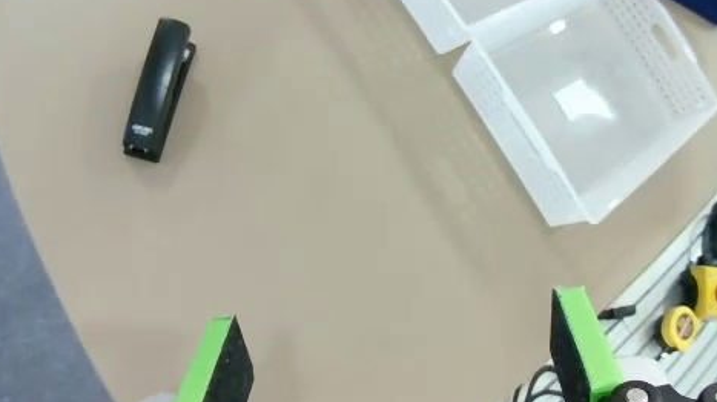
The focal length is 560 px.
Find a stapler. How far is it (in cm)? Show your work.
Location: (157, 86)
Edges: (137, 157), (181, 22)
Size in the image = sqrt((181 - 137)**2 + (157 - 22)**2) = 142 px
Physical size ~ 12.0 cm
Distance = focal length * physical size / size in the image = 560 * 12.0 / 142 = 47.3 cm
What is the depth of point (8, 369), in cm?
109.6
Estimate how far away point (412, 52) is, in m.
0.572
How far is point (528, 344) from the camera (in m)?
0.505
